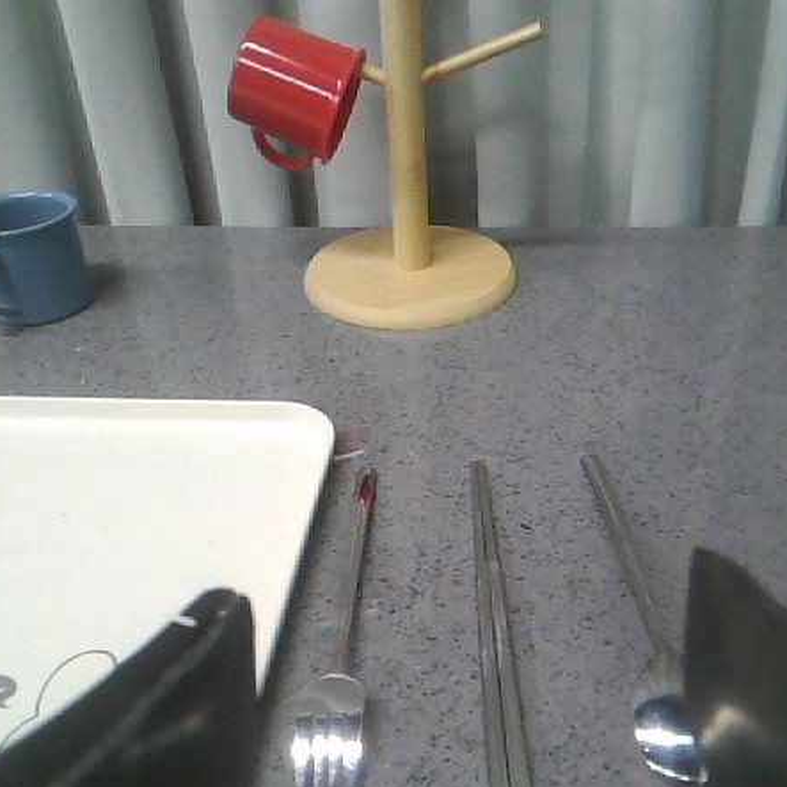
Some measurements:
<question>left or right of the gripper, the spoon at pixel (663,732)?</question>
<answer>right</answer>
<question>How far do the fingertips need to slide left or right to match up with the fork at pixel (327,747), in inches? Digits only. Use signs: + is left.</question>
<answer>2.0</answer>
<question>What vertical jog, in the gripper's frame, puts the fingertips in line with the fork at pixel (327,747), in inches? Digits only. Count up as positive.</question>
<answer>-5.8</answer>
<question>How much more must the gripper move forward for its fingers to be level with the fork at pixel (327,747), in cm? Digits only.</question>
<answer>14.7</answer>
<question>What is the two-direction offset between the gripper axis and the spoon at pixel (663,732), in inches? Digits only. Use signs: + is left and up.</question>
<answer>(-2.7, -5.8)</answer>
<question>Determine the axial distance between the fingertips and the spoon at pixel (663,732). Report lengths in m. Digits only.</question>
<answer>0.156</answer>
